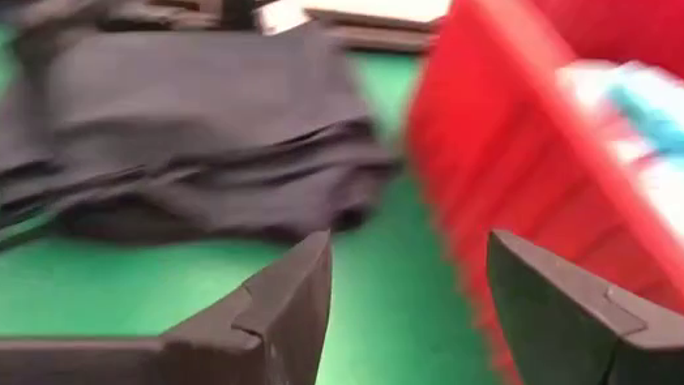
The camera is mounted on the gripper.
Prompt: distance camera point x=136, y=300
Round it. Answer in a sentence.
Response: The estimated depth of point x=136, y=300 from the camera is 30 centimetres.

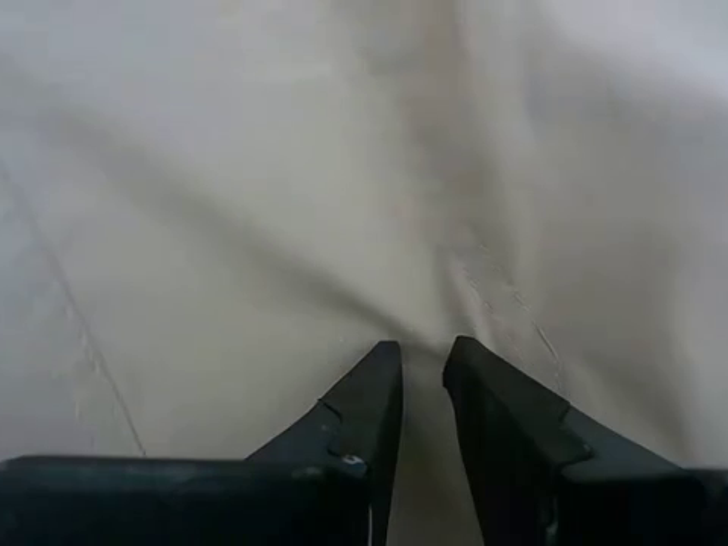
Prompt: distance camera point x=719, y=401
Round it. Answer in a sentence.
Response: The estimated depth of point x=719, y=401 from the camera is 10 centimetres.

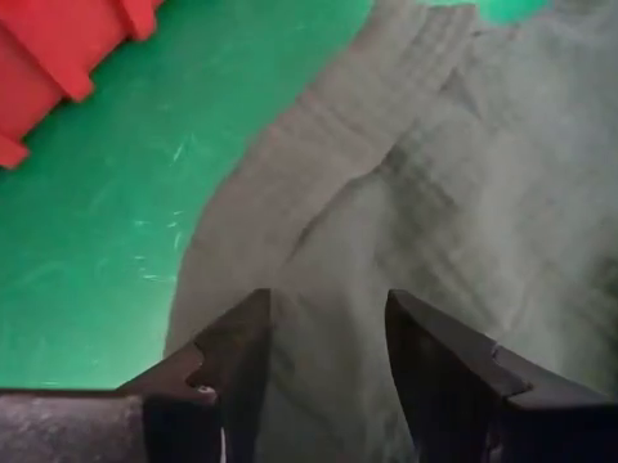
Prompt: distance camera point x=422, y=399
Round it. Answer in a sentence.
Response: The estimated depth of point x=422, y=399 from the camera is 8 centimetres.

